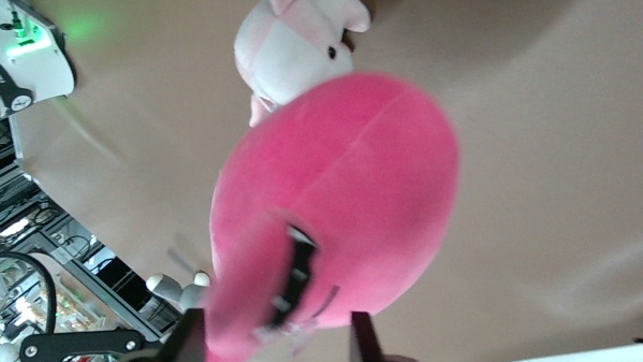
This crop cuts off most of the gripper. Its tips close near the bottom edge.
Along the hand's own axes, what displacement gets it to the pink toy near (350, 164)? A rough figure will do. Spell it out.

right three centimetres, up seven centimetres, forward six centimetres

